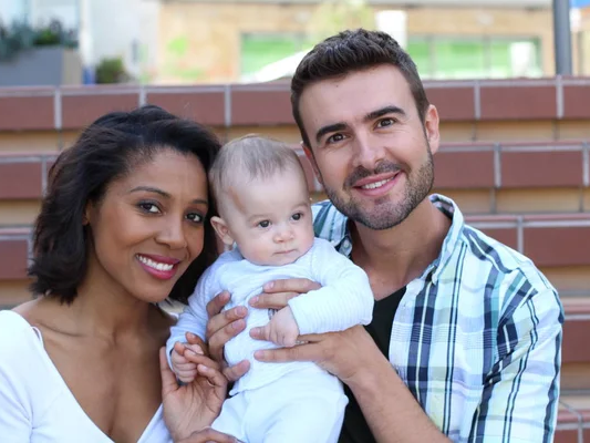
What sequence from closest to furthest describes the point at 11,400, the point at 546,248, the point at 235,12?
the point at 11,400 → the point at 546,248 → the point at 235,12

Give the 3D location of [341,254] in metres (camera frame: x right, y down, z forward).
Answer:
(0.13, 0.09, 2.20)

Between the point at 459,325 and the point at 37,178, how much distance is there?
2.62 m

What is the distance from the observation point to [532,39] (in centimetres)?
1728

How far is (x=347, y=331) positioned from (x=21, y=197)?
2.51m

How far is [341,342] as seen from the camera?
76.2 inches

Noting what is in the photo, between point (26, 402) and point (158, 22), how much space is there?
48.2 ft

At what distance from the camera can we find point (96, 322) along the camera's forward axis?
6.86ft

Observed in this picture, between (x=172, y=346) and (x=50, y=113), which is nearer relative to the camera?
(x=172, y=346)

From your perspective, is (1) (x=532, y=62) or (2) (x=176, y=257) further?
(1) (x=532, y=62)

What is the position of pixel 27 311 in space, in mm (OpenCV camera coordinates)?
(-666, 224, 2008)

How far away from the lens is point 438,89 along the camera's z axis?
13.8ft

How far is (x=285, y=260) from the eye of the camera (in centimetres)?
205

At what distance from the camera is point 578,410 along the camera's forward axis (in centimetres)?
295

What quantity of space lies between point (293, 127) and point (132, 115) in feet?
6.83

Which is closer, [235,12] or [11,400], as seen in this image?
[11,400]

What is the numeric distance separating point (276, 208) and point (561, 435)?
4.92 ft

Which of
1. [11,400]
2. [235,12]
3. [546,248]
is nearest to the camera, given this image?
[11,400]

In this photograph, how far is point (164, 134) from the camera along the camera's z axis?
6.86 ft

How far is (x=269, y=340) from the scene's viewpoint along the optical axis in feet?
6.30

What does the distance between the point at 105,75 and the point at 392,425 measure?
8.31m

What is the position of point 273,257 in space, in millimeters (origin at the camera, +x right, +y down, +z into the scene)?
(-53, 91, 2047)

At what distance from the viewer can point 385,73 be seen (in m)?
2.07
